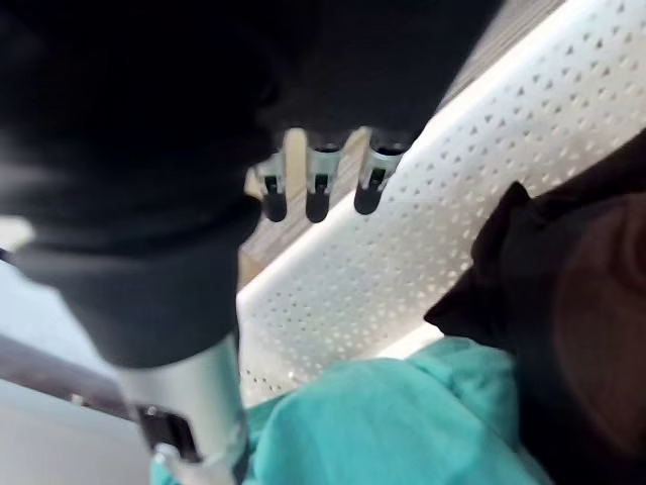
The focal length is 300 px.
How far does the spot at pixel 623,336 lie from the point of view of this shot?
155 millimeters
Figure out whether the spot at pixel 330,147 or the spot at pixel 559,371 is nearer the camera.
The spot at pixel 330,147
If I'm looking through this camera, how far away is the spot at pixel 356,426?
158 millimeters
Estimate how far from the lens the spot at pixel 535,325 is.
178 millimeters
